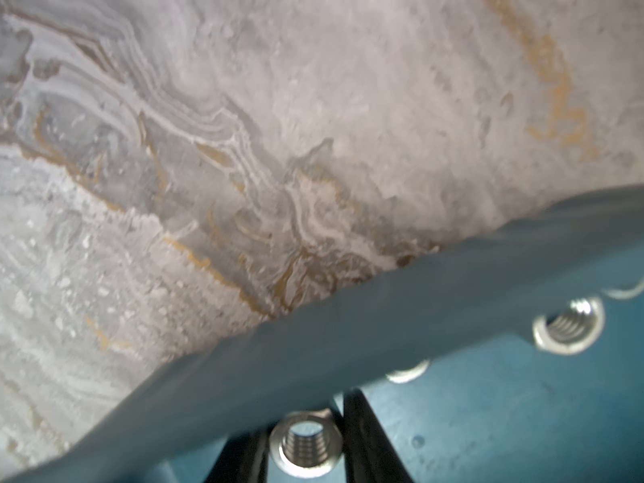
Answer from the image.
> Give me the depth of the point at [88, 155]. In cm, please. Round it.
9 cm
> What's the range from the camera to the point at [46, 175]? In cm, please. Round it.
10 cm
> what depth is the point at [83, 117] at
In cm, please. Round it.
9 cm
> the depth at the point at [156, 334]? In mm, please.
106 mm
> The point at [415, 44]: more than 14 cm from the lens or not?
no
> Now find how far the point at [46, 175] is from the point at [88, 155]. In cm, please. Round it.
2 cm
